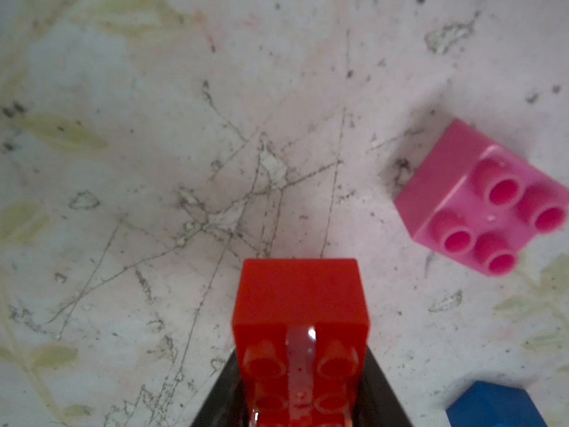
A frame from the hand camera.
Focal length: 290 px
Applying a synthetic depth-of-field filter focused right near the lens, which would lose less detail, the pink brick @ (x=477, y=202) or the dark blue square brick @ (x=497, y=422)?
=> the pink brick
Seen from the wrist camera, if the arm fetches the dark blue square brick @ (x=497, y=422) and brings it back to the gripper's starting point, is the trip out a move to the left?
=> no
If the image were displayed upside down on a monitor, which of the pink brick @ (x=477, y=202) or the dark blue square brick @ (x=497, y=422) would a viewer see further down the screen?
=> the pink brick
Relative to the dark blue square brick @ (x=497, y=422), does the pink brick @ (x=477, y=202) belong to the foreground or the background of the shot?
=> the foreground
